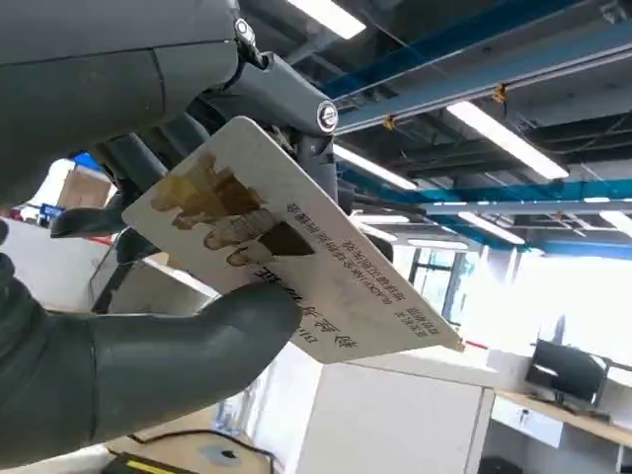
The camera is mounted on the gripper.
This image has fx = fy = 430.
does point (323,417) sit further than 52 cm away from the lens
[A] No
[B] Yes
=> A
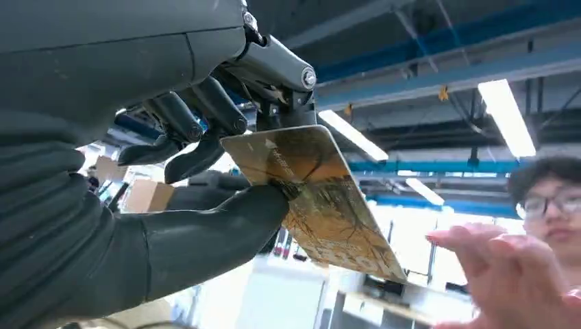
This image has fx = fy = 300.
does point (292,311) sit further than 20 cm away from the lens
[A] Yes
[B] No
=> A
